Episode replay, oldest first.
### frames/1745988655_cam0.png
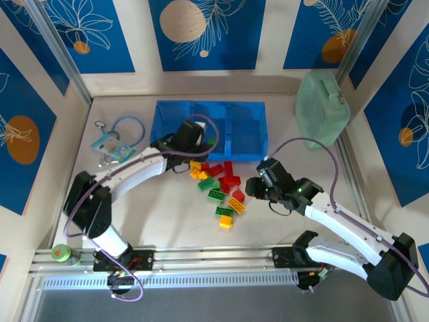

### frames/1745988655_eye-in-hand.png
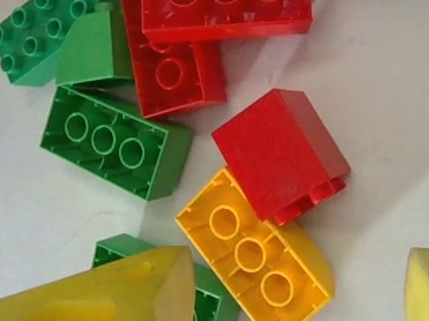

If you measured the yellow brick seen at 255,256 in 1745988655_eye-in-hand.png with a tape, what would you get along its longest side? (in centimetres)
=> 6.3 centimeters
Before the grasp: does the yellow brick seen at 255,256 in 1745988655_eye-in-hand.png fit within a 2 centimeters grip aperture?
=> No
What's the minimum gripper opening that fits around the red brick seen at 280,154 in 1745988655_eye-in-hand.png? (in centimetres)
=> 4.0 centimeters
